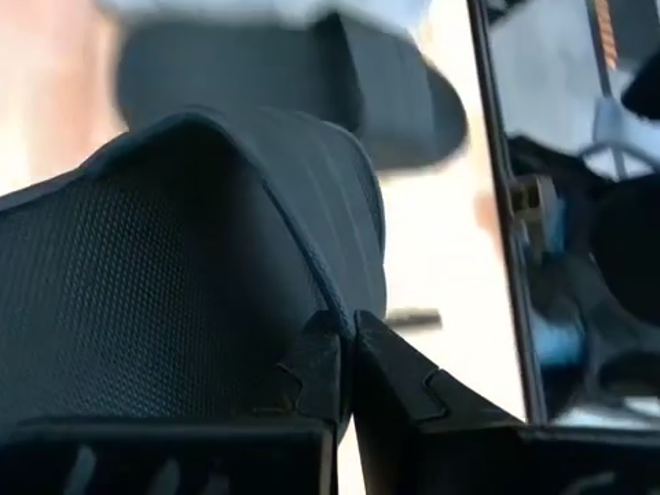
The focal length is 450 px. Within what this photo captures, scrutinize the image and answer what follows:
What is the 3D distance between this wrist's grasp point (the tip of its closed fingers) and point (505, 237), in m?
0.522

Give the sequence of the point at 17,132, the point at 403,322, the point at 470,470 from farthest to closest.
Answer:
the point at 403,322, the point at 17,132, the point at 470,470

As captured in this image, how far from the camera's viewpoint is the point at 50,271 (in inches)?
4.29

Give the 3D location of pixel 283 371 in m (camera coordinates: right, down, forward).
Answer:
(-0.008, 0.020, 0.071)

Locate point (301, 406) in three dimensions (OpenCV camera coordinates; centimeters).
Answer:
(-0.4, 2.2, 6.1)

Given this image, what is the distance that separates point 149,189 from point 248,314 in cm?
4.6

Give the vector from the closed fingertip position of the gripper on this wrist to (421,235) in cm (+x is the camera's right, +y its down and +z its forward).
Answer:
(10.3, -3.4, 42.0)

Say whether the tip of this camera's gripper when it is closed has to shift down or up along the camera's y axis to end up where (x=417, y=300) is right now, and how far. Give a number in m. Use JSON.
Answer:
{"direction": "down", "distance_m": 0.040}

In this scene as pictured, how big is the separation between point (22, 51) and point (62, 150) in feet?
0.314

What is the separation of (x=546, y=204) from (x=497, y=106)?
0.551ft

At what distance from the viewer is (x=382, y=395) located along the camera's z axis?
69mm

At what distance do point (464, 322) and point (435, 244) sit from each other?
98 mm

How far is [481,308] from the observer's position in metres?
0.551

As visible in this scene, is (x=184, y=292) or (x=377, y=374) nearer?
(x=377, y=374)

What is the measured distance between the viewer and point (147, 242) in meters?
0.121

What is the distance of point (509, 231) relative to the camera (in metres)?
0.577

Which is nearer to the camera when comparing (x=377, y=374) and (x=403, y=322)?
(x=377, y=374)

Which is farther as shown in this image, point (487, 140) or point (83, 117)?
point (487, 140)

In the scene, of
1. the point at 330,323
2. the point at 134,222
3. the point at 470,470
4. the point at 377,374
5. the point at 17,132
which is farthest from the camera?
the point at 17,132

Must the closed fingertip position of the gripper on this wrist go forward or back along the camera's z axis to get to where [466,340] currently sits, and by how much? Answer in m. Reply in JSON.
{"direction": "forward", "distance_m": 0.422}

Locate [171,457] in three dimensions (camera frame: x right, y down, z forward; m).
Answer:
(-0.012, 0.016, 0.033)

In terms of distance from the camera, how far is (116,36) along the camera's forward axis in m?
0.413

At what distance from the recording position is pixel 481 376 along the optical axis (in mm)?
532

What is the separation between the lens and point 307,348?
80 millimetres

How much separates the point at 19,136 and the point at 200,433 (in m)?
0.428

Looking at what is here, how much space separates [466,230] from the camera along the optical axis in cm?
56.3

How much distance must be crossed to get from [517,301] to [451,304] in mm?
100
